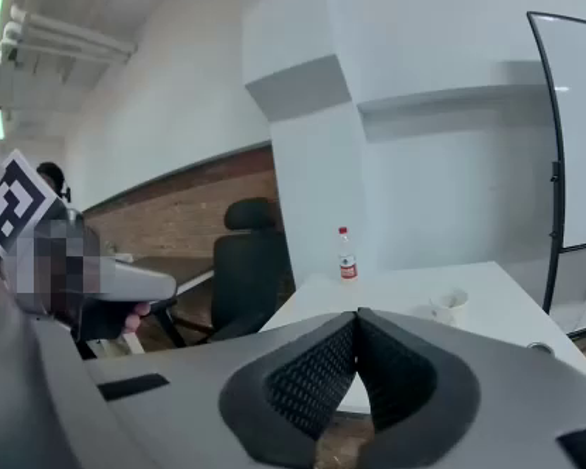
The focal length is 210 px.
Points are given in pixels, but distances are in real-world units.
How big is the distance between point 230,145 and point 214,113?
0.741 ft

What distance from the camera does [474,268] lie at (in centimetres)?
61.9

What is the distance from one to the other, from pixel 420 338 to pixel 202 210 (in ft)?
5.21

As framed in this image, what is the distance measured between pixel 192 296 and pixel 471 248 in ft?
6.43

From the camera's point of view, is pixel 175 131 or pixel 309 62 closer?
pixel 309 62

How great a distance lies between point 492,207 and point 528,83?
570mm

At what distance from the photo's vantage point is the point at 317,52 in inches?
22.77

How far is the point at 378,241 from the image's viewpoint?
3.107 feet

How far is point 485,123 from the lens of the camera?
1.930 feet

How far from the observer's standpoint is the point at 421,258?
881 millimetres

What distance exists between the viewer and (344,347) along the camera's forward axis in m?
0.10

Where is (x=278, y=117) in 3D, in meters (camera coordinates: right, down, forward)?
(-0.085, -0.502, 0.859)

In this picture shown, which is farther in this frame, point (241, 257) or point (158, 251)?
point (158, 251)

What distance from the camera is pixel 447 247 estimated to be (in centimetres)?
81.3

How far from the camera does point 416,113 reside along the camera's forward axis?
0.73m

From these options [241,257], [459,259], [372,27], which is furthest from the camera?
[241,257]

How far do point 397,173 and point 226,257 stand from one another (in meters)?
1.00

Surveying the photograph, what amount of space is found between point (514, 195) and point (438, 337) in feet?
3.50

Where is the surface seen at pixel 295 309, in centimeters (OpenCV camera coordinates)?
(0.1, 25.1, 72.1)

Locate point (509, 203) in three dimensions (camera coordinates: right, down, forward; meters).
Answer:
(0.944, -0.107, 0.624)

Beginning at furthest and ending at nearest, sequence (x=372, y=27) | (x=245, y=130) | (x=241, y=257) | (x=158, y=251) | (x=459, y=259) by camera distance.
(x=158, y=251), (x=241, y=257), (x=245, y=130), (x=459, y=259), (x=372, y=27)

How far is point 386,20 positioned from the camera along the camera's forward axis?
54.9 centimetres
